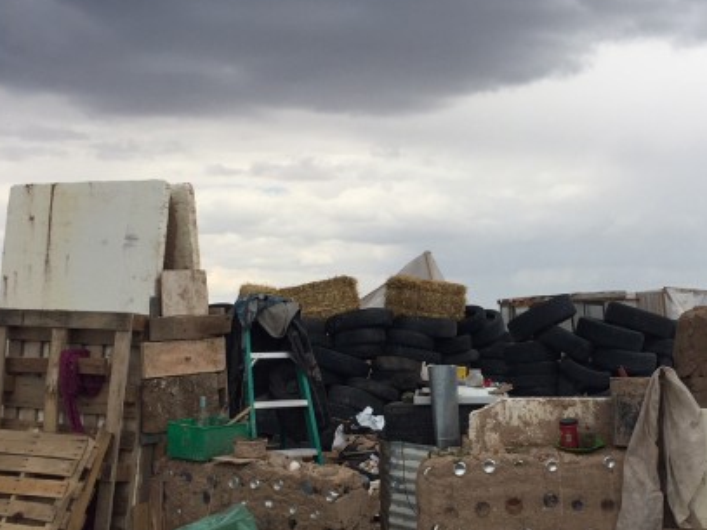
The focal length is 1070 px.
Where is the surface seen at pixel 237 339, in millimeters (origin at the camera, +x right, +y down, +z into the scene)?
(-1088, 709, 10196)

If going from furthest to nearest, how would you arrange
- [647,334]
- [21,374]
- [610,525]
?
1. [647,334]
2. [21,374]
3. [610,525]

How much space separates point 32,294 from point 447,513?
4.64 m

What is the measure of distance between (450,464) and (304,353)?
3527 millimetres

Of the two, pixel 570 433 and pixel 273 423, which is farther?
pixel 273 423

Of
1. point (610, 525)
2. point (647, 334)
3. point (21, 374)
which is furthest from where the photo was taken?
point (647, 334)

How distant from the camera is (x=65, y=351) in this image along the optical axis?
9253mm

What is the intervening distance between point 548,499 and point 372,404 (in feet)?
25.5

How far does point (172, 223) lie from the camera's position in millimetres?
9587

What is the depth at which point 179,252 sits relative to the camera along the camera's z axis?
9494mm

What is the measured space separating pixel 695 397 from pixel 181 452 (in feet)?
13.7

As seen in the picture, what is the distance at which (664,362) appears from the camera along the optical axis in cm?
1579

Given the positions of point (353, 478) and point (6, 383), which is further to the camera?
point (6, 383)

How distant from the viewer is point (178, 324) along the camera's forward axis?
29.9 ft

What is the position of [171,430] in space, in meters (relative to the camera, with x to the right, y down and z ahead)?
(-1.50, 1.37, 8.94)

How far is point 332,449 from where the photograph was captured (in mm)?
11685

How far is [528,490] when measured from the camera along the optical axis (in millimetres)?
7089

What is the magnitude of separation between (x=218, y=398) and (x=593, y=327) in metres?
7.71

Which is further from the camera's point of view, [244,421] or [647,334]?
[647,334]

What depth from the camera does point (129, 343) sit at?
9.01m

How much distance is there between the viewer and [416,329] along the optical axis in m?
15.6

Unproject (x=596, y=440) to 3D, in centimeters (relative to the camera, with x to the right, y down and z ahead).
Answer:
(167, 121, 722)

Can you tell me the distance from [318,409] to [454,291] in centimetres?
613
